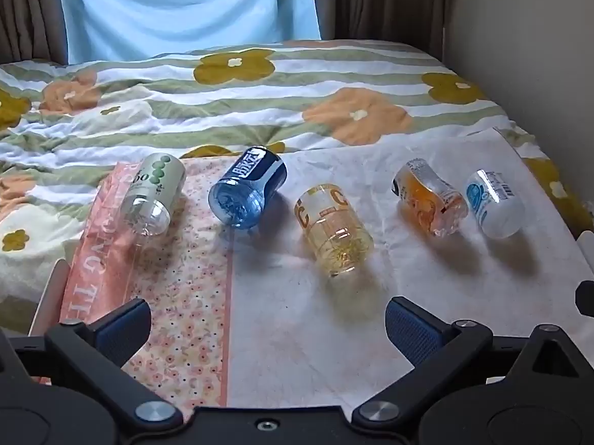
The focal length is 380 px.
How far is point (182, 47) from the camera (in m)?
1.52
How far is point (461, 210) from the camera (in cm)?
38.4
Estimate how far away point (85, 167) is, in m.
0.86
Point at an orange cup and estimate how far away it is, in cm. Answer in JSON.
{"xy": [429, 197], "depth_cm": 39.0}
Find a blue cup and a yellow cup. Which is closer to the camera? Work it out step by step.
Blue cup: at (248, 188), depth ≈ 40.4 cm
Yellow cup: at (334, 230), depth ≈ 35.9 cm
Depths: 35.9 < 40.4
Closer: yellow cup
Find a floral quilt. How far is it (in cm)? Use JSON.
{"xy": [225, 102], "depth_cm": 101.4}
